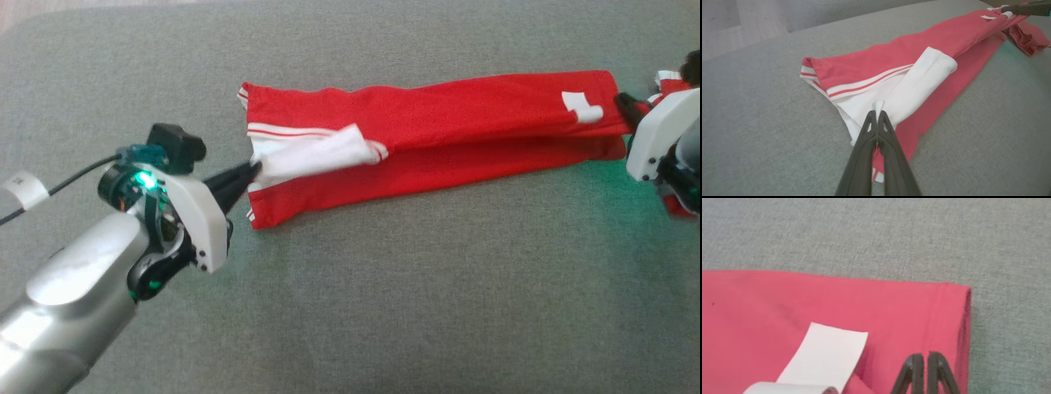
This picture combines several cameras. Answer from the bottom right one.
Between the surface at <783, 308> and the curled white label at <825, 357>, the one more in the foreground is the curled white label at <825, 357>.
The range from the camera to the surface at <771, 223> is 234 mm.
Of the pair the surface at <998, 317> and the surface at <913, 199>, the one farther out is the surface at <913, 199>.
